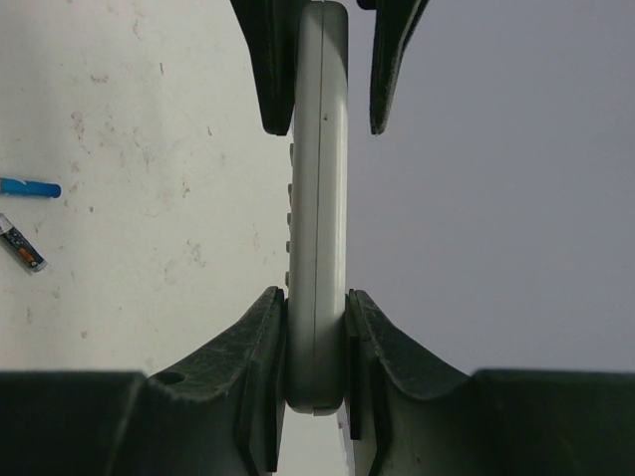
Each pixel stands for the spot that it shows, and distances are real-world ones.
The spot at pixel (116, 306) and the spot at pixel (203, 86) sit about 29.1 cm from each other.
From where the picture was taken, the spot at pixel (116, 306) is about 34.4 cm away.
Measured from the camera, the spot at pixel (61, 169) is 31.2 cm away.
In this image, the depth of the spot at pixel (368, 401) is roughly 7.1 cm.
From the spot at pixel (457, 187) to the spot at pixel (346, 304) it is 66.3 cm.
